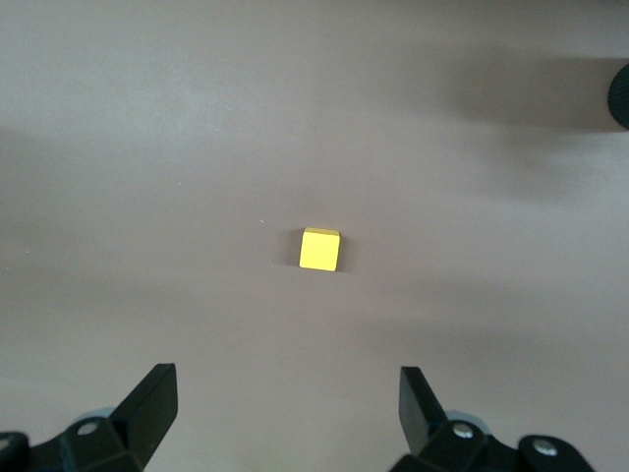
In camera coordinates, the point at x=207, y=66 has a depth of 533 millimetres.
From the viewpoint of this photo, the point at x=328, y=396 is 603 millimetres away.
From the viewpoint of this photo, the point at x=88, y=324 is 598 millimetres away.
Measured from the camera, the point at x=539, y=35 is 513 millimetres away.
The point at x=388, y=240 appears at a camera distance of 562 millimetres.
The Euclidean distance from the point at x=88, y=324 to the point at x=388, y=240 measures 487 millimetres.
